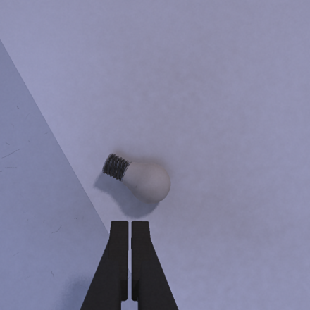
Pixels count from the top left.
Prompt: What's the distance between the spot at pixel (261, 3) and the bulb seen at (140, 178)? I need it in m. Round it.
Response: Just about 0.15 m.

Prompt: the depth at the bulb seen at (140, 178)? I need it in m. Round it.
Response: About 0.15 m.

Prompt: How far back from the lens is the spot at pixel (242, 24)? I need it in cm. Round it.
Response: The depth is 19 cm.

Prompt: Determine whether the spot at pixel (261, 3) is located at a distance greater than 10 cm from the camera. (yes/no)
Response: yes

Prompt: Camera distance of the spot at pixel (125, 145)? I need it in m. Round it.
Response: It's roughly 0.17 m from the lens.

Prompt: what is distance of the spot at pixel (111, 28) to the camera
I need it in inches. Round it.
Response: Estimated at 7 in.

